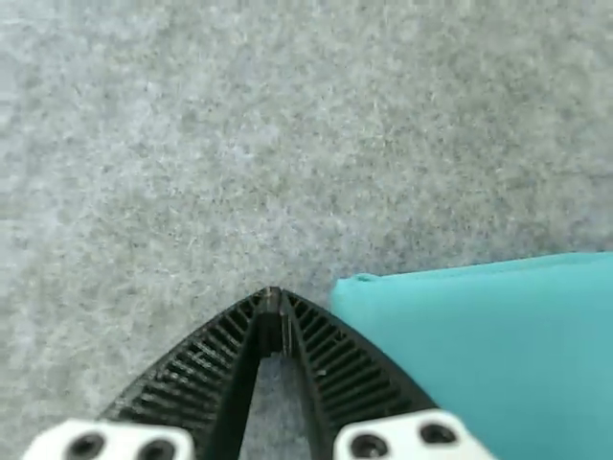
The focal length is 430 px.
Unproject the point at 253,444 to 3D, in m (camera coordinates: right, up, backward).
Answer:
(-0.012, -0.060, -0.120)

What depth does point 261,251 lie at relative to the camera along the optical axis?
0.421 feet

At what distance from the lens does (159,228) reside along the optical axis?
0.419ft

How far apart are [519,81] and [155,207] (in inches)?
4.76

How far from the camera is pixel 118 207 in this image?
5.04 inches

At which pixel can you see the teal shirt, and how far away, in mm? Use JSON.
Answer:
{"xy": [479, 344], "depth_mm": 110}

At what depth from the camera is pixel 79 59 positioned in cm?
13.5

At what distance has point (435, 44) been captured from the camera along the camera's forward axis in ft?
0.465

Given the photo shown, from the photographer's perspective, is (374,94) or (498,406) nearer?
(498,406)

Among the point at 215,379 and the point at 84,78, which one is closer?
the point at 215,379

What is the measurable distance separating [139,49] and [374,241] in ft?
0.307

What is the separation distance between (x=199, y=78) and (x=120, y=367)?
0.290ft

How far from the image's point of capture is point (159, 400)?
0.085m

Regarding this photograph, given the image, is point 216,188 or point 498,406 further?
point 216,188

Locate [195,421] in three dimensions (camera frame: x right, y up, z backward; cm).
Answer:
(-1.8, -3.5, -8.0)

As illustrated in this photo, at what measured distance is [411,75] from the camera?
140mm

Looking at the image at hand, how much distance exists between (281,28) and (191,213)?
66mm

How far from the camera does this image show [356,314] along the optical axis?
111mm
